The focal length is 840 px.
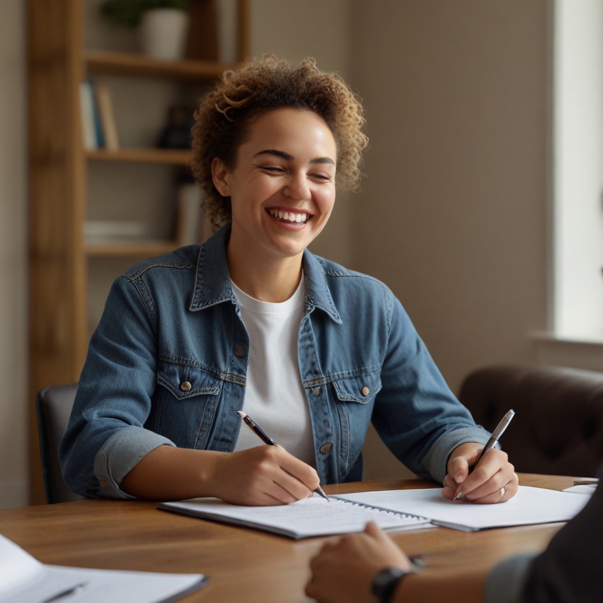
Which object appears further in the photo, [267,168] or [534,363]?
[534,363]

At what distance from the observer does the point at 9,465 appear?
133 inches

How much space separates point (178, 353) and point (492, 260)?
5.60ft

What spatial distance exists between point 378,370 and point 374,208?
2.06m

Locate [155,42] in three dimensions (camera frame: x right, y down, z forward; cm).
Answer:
(-57, -102, 333)

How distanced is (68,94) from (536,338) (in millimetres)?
1842

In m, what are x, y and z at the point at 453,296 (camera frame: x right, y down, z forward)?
(0.57, -0.02, 3.19)

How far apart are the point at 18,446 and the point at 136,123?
1.42 metres

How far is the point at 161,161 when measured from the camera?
328 centimetres

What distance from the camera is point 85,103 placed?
125 inches

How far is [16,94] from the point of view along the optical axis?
335 cm

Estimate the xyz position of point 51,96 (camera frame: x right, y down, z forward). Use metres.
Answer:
(-0.95, -0.78, 3.20)

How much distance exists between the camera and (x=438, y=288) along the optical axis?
3274 millimetres

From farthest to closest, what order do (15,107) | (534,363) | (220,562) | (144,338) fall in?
(15,107) → (534,363) → (144,338) → (220,562)

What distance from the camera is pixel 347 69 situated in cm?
389

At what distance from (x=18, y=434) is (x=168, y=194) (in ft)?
3.83

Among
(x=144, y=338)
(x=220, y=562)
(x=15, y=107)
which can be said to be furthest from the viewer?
(x=15, y=107)

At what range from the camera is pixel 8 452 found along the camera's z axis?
3370mm

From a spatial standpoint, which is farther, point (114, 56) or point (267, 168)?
point (114, 56)

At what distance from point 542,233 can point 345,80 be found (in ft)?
4.92

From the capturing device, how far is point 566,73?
268 centimetres

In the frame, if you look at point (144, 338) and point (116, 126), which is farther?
point (116, 126)

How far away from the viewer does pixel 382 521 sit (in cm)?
111
